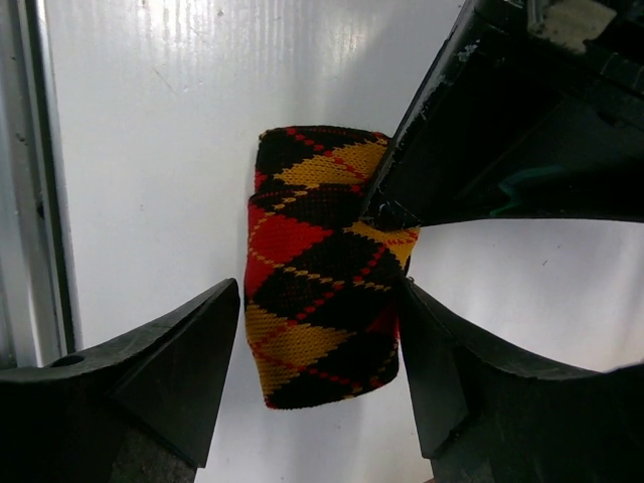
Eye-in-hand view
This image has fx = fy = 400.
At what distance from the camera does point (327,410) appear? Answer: around 8.0 in
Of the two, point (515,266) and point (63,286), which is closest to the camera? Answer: point (63,286)
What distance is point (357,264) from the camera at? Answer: around 5.2 in
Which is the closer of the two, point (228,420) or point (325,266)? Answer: point (325,266)
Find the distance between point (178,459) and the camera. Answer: around 3.7 in
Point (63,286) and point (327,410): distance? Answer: around 5.4 in
